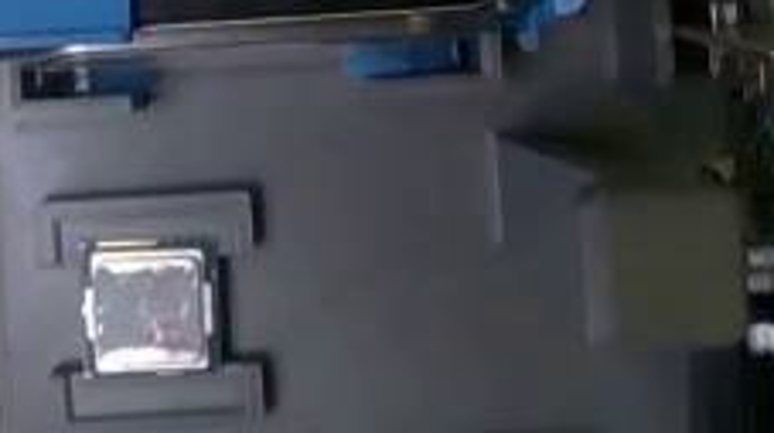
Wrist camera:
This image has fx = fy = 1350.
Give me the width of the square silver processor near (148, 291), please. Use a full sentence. The width of the square silver processor near (148, 291) is 3.5 cm.
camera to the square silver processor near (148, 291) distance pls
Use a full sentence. The square silver processor near (148, 291) has a depth from the camera of 36.0 cm.
